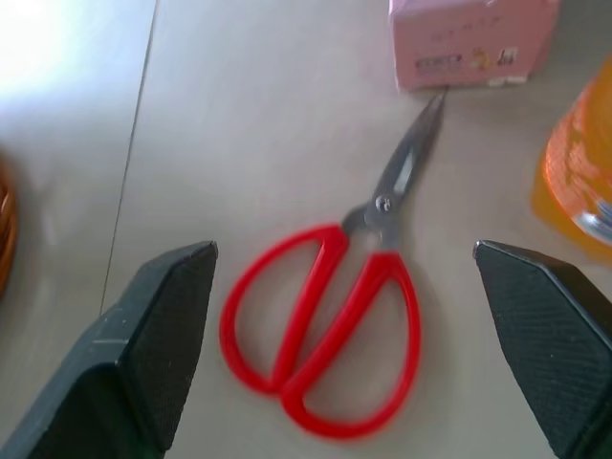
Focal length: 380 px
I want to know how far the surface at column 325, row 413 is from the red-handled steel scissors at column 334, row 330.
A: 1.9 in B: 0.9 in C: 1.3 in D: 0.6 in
C
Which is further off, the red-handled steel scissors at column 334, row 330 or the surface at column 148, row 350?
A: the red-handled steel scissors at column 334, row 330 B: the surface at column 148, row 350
A
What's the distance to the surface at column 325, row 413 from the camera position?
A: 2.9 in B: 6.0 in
B
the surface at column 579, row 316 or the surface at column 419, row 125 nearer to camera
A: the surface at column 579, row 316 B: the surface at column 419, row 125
A
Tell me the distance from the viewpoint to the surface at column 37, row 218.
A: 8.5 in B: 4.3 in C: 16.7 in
A
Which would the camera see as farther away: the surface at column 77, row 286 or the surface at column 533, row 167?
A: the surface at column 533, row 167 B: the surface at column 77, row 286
B
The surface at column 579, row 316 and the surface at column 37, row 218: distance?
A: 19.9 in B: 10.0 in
B
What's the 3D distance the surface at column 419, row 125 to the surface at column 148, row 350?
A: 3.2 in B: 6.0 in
B
